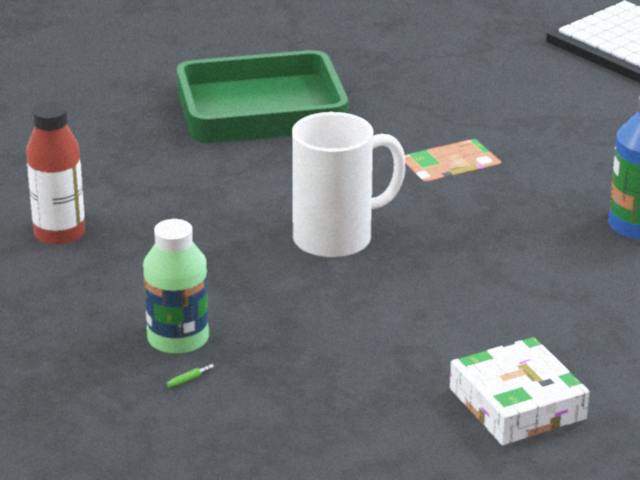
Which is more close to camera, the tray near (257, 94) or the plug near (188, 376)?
The plug.
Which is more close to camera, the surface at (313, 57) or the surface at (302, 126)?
The surface at (302, 126).
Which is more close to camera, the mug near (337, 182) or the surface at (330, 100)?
The mug near (337, 182).
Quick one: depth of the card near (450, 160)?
The camera is 1.83 m from the card near (450, 160).
